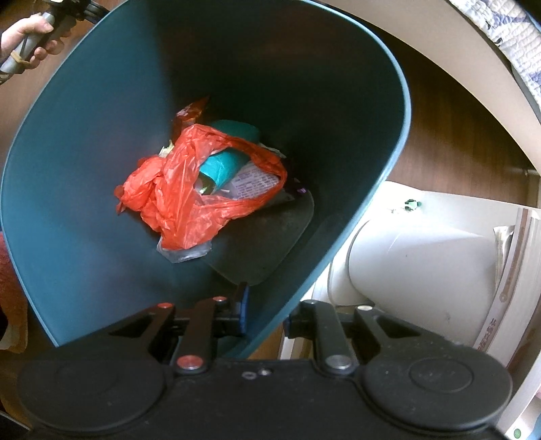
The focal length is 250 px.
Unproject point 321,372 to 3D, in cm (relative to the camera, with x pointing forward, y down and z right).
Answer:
(5.3, 3.4, 1.3)

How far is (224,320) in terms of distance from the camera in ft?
0.297

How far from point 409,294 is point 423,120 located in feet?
1.461

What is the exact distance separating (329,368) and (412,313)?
31.5cm

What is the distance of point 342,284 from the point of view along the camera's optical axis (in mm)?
457

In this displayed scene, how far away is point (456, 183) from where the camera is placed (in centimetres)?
56.4

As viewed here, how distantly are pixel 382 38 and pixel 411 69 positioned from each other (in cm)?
10.8

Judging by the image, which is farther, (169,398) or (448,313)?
(448,313)

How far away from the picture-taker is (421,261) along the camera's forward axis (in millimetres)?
293

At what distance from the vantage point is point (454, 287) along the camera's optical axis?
0.232 metres

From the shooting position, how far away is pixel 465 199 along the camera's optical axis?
1.213ft

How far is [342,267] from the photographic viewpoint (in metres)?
0.450

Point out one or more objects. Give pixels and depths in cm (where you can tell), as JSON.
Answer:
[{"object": "teal trash bin", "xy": [61, 203]}, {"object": "red plastic bag", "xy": [183, 200]}, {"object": "white container", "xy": [423, 271], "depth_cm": 28.4}]

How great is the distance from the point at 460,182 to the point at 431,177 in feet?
0.498

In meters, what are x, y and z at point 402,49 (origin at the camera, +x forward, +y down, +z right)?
(0.435, -0.440, 0.335)

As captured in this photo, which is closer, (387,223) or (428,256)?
(428,256)

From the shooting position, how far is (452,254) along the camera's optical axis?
0.255m

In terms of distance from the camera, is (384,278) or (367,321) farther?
(384,278)
